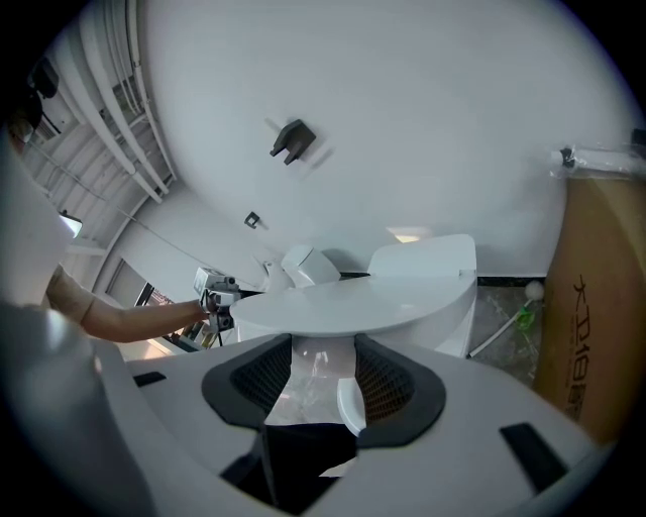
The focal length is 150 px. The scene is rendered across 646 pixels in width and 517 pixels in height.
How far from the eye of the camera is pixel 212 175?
1.159m

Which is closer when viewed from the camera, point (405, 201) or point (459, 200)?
point (459, 200)

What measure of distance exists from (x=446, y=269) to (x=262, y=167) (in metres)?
1.009

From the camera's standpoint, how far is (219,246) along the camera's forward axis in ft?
7.163

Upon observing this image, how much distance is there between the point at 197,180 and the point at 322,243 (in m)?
1.796

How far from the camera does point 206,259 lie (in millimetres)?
2067

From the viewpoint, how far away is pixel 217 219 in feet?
7.132

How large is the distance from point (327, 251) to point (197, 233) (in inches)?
85.94

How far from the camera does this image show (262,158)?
715 mm

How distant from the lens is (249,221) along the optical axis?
1.470m

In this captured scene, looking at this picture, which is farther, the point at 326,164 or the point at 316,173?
the point at 316,173

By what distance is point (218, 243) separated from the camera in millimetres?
2178

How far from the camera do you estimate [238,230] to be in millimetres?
2344

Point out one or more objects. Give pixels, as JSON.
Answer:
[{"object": "lid", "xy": [342, 308]}]

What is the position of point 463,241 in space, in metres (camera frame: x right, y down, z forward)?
(0.438, -0.059, 0.376)

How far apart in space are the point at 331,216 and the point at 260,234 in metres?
1.368

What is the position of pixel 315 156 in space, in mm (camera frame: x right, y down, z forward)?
(-36, -446, 574)

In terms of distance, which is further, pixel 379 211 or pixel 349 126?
pixel 379 211
